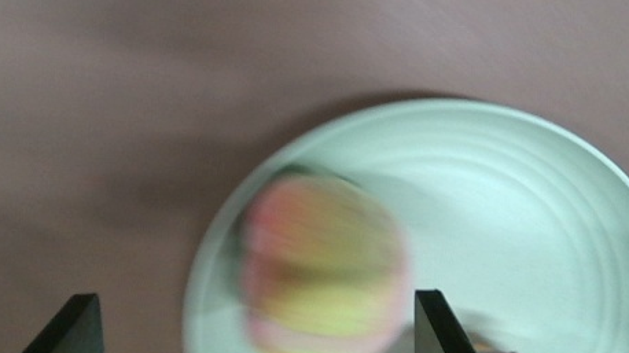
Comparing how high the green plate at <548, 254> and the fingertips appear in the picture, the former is higher.
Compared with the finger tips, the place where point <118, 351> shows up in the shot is lower.
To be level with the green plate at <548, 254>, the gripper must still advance 9.6cm.
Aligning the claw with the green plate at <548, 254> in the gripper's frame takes 13.8cm right and 2.3cm down.
